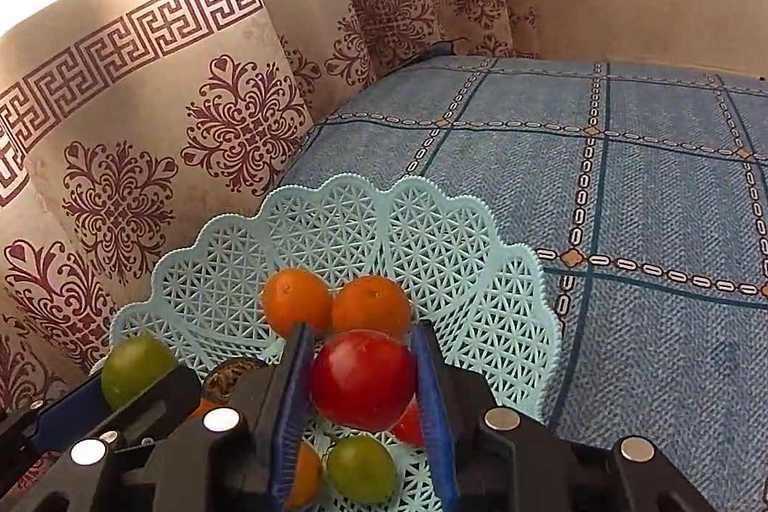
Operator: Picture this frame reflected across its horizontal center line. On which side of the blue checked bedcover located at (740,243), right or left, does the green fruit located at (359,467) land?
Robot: left
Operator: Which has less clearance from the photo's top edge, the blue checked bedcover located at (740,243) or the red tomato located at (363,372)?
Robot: the blue checked bedcover
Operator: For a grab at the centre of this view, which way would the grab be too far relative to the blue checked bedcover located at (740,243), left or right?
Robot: left
